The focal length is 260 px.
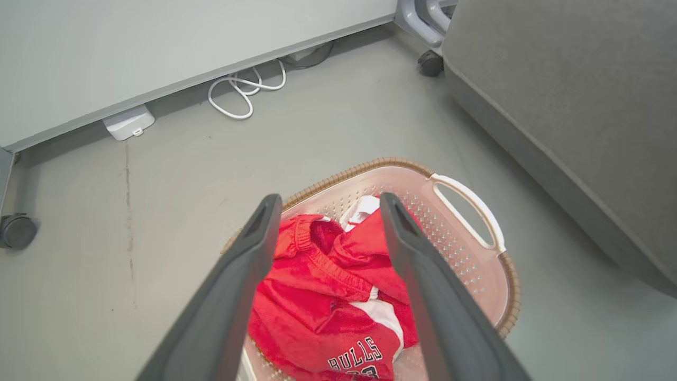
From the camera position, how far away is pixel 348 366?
25.6 cm

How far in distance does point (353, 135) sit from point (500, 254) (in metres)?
0.36

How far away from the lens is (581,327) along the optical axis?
14.19 inches

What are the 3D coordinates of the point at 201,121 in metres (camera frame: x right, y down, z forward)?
(-0.310, -0.139, 0.575)

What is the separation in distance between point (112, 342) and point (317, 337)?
340mm

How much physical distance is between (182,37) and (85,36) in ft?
0.48

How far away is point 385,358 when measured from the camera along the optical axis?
265 mm

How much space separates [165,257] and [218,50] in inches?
16.18

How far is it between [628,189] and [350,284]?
0.35 meters

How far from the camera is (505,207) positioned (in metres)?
0.46

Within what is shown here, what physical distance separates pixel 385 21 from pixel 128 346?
2.770ft

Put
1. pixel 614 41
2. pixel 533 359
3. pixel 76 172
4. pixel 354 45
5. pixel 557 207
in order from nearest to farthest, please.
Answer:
1. pixel 614 41
2. pixel 533 359
3. pixel 557 207
4. pixel 76 172
5. pixel 354 45

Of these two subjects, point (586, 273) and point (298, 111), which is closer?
point (586, 273)

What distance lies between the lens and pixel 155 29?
1.447 ft

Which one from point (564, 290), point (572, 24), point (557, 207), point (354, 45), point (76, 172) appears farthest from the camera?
point (354, 45)

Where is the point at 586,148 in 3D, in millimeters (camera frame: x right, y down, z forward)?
(317, -44, 320)

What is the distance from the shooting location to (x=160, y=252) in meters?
0.43

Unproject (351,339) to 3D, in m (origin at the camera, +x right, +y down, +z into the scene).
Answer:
(0.013, 0.162, 0.265)

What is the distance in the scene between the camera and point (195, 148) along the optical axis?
0.54m

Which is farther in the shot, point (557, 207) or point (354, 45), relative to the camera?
point (354, 45)

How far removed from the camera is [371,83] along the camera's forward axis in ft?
2.08

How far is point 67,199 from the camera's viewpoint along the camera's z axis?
479 mm

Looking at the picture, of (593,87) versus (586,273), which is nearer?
(593,87)
